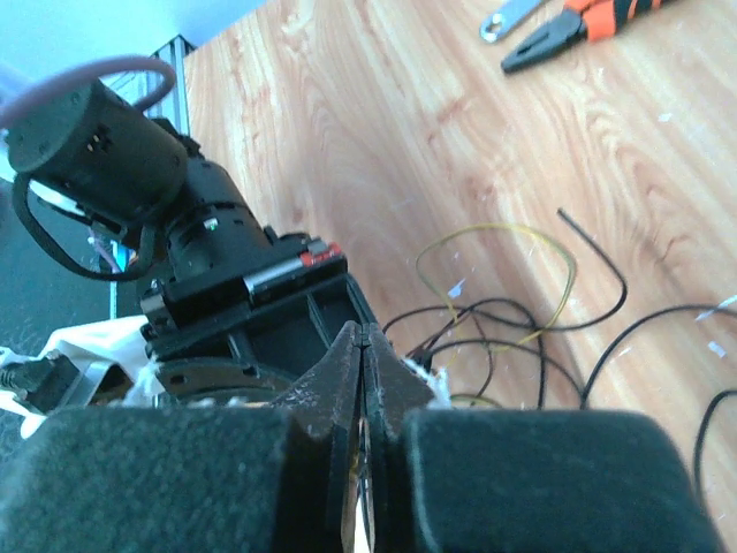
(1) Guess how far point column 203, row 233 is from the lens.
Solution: Estimated at 23.5 cm.
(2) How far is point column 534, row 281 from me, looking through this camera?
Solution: Depth: 31.5 cm.
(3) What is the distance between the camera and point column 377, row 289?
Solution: That's 36.6 cm.
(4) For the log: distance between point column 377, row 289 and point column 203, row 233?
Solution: approx 16.5 cm
